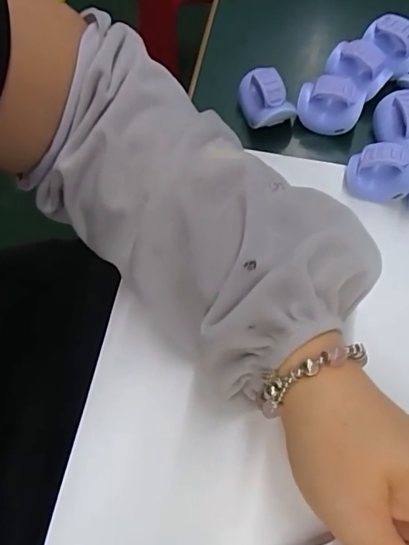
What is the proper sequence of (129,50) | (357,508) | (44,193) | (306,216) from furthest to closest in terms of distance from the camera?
(44,193)
(129,50)
(306,216)
(357,508)

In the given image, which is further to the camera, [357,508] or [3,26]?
[3,26]

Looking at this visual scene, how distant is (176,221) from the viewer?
22.9 centimetres

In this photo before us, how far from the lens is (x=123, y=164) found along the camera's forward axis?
0.24 meters

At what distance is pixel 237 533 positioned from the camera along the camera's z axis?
0.762 feet

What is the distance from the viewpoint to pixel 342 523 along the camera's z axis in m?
0.17

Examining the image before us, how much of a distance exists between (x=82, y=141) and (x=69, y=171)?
17mm

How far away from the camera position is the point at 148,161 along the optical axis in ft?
0.79

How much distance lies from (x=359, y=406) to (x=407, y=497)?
38 millimetres

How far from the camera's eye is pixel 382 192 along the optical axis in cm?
29.5

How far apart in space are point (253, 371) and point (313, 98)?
19.0 cm

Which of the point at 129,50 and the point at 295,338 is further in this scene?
the point at 129,50

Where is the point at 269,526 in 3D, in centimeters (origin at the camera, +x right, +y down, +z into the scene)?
(3.4, 13.2, 23.0)

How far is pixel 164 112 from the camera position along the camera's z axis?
0.801 feet

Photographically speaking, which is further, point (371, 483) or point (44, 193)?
point (44, 193)

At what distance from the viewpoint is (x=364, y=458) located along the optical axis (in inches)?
6.89

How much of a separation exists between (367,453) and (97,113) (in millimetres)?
202

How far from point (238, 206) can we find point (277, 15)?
2.008ft

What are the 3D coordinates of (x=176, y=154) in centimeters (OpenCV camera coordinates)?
(-1.3, -5.6, 23.4)

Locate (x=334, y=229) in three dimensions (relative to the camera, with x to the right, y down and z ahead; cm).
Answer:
(6.2, -2.0, 22.4)

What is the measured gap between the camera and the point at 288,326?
20.6 cm

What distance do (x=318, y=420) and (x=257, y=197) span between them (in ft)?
0.34

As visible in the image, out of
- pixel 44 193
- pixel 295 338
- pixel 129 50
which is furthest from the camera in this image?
pixel 44 193
